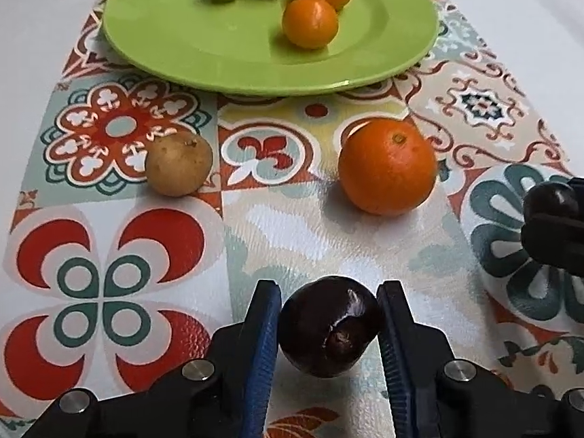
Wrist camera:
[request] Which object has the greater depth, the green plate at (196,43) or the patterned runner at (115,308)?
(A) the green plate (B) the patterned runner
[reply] (A)
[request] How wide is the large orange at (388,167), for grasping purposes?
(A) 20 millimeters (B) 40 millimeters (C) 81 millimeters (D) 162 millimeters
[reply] (B)
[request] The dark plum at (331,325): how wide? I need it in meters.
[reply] 0.024 meters
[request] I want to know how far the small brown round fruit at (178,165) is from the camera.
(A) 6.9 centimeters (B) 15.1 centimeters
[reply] (B)
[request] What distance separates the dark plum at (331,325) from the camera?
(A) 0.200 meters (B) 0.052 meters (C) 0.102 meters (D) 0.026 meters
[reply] (C)
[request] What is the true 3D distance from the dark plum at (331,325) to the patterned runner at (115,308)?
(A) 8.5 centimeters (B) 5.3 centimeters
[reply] (A)
